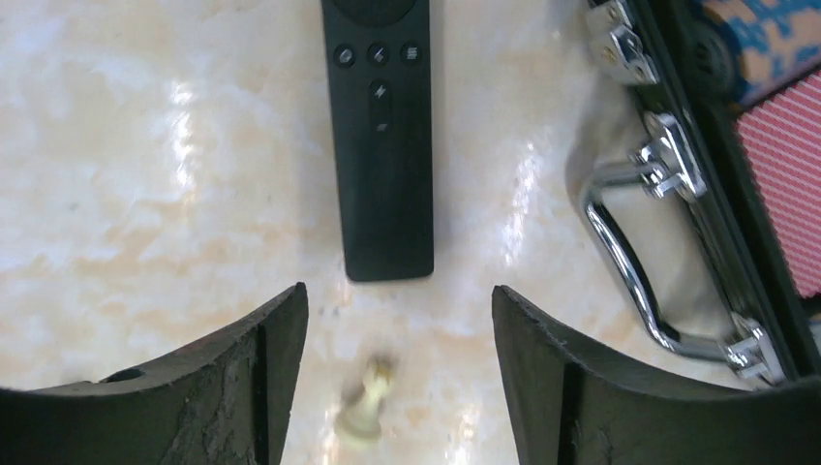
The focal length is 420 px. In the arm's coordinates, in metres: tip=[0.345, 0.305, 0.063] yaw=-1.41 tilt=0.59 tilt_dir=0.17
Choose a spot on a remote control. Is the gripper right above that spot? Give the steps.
Remote control: pixel (378, 29)
Where the gripper would land: (401, 263)
Offset right in the picture: about -0.009 m
Offset up in the picture: about 0.091 m
Picture right, in the arm's axes = (cos(yaw), sin(yaw)) = (cos(-1.41), sin(-1.41)) = (0.160, -0.987)
Picture up, in the arm's axes = (-sin(yaw), cos(yaw)) = (0.987, 0.160)
Move = offset right * picture right + offset up * picture up = -0.009 * (0.160, -0.987) + 0.091 * (0.987, 0.160) = (0.088, 0.023) m
New position = tip + move = (0.345, 0.305) + (0.088, 0.023) = (0.433, 0.328) m
Length of the move = sqrt(0.088^2 + 0.023^2) = 0.091 m
Lined up (within 0.02 m)? 0.091 >= 0.02, so no
